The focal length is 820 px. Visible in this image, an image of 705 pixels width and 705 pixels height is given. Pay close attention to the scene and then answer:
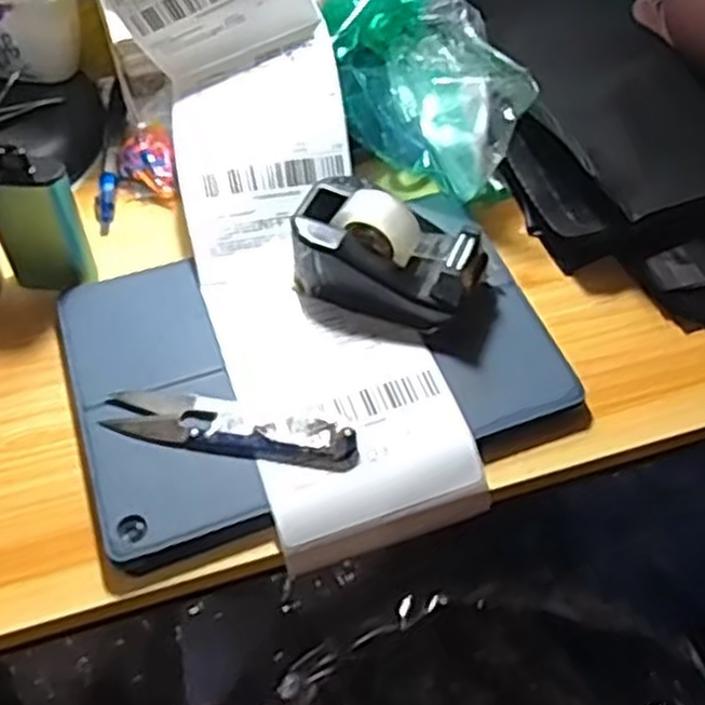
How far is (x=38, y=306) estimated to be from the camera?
455 mm

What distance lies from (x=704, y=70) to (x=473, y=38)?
0.176 m

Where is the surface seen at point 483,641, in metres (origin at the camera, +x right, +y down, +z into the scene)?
(0.083, 0.182, 0.540)

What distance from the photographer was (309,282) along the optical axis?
44.7 centimetres

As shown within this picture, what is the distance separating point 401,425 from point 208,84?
24.4 centimetres

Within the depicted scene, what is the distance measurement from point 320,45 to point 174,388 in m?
0.218

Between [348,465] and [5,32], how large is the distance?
1.088ft

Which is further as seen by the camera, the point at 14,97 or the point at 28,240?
the point at 14,97

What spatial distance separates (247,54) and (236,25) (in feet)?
0.067

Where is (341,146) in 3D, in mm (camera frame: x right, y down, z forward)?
(-6, -121, 475)

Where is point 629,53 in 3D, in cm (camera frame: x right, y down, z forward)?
(21.0, -22.6, 60.2)

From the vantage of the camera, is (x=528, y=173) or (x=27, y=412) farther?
(x=528, y=173)

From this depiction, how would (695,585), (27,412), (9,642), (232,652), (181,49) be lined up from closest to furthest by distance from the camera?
(9,642) → (27,412) → (181,49) → (232,652) → (695,585)

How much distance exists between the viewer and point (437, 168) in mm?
487

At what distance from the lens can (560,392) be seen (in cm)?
41.7

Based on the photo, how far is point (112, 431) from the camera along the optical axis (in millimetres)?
400

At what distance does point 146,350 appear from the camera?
1.386ft

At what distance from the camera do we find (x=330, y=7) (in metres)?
0.509

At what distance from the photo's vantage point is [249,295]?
17.53 inches

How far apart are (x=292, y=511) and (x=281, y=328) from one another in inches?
3.97

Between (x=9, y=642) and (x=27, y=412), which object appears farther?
(x=27, y=412)

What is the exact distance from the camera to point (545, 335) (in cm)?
43.8

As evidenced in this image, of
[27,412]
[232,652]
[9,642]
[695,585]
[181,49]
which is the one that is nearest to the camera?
[9,642]
